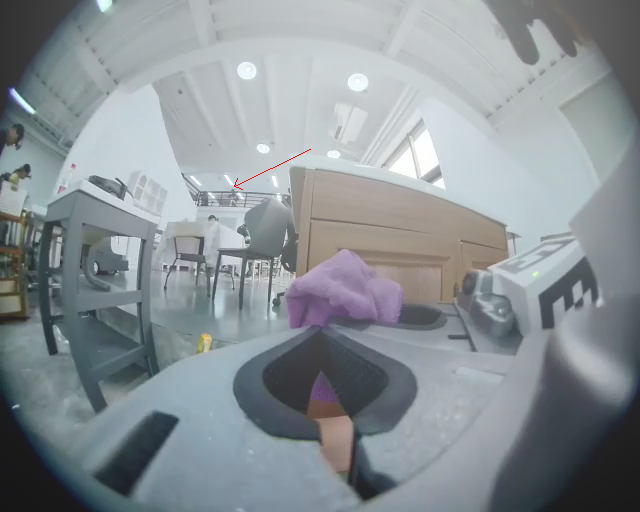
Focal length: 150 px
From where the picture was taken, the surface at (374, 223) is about 0.198 m away.
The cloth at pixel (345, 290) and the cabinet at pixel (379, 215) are 0.139 m apart.
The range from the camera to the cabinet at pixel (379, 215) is 0.201 m.
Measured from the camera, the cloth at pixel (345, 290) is 0.106 m away.
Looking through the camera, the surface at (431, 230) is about 0.213 m away.
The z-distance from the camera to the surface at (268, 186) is 7.034 m.
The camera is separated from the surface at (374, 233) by 0.196 m.
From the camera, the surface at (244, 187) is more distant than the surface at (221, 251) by 5.801 m.
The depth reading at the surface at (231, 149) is 5.501 m.
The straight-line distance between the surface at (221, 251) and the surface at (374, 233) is 1.209 m.
